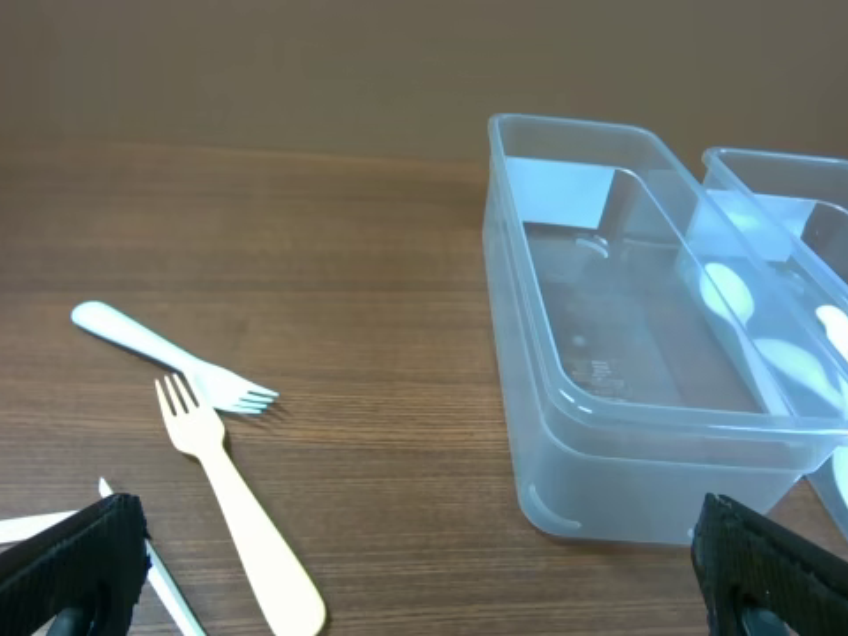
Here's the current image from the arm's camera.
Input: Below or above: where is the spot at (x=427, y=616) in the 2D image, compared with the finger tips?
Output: The spot at (x=427, y=616) appears below the finger tips in the 2D image.
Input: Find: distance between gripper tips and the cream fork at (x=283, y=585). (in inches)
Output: The gap is 7 inches.
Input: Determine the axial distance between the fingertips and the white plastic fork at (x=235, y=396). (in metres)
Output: Around 0.20 metres to go.
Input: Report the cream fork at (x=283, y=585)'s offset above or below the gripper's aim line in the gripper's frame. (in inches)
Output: The up/down move of the end effector in its own frame that lines it up with the cream fork at (x=283, y=585) is 5 inches down.
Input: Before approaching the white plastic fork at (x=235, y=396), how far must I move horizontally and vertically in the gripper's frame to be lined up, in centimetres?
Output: The gripper should go 10 centimetres to the left and 11 centimetres down.
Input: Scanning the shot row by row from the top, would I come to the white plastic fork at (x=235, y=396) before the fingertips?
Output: Yes.
